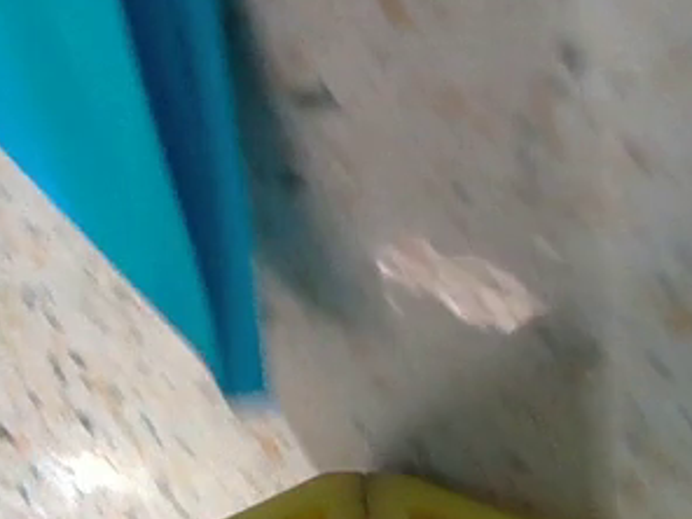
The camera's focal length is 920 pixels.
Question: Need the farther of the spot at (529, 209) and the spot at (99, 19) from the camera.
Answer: The spot at (99, 19).

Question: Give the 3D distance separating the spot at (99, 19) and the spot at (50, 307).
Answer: 1.8 in.

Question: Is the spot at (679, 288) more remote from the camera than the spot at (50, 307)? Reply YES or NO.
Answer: NO.

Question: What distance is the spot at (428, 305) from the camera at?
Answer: 3.4 in.

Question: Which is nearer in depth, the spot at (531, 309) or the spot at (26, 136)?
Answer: The spot at (531, 309).

